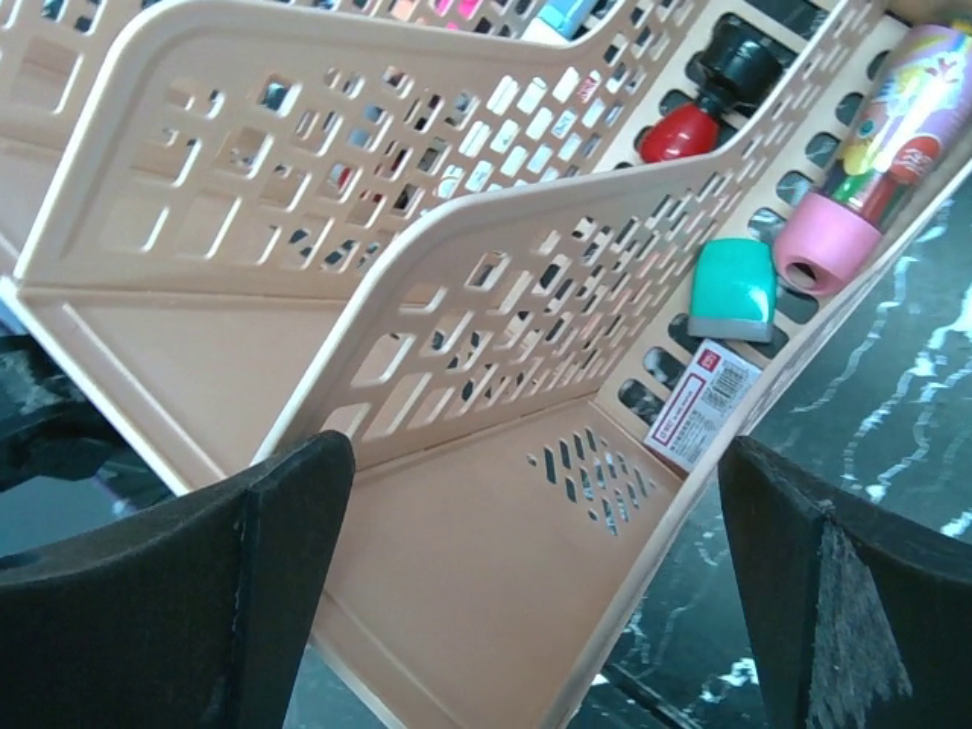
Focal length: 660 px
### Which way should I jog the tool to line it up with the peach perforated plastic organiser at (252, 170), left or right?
left

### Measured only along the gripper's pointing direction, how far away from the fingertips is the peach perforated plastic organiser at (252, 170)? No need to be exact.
96 millimeters

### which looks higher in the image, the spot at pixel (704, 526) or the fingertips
the fingertips

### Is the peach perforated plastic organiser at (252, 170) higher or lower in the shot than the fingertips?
higher

